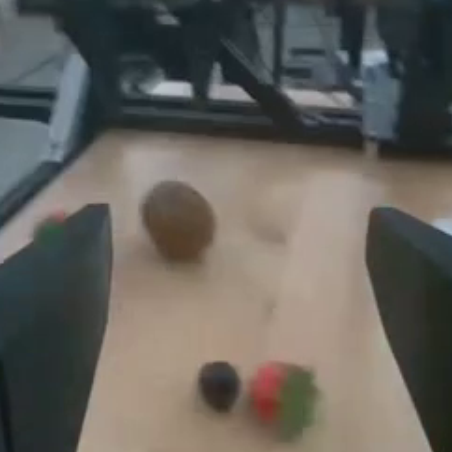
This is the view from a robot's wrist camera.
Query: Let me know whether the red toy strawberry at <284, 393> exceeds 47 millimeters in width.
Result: Nope
